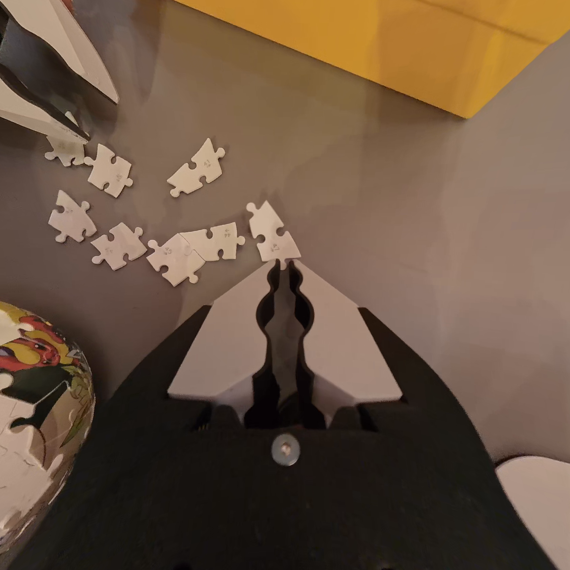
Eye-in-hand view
What's the depth to the surface at (85, 53) (centimeters)? Format: JSON
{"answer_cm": 13.4}
What's the depth to the surface at (279, 411) (centimeters)? Format: JSON
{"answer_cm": 15.0}
What's the depth to the surface at (502, 362) (centimeters)? Format: JSON
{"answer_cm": 14.0}
What's the depth to the surface at (51, 237) (centimeters)? Format: JSON
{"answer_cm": 17.2}
What's the depth to the surface at (154, 30) (centimeters)? Format: JSON
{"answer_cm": 17.4}
What's the depth to the surface at (364, 126) (centimeters)? Format: JSON
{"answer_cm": 15.6}
Tell me how far into the scene the surface at (553, 263) sits, measured from the camera. I need it in centimeters. Format: JSON
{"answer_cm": 14.0}
Measure the surface at (85, 53) to the surface at (553, 263), straight line. I need it in centimeters. Format: JSON
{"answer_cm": 29.3}
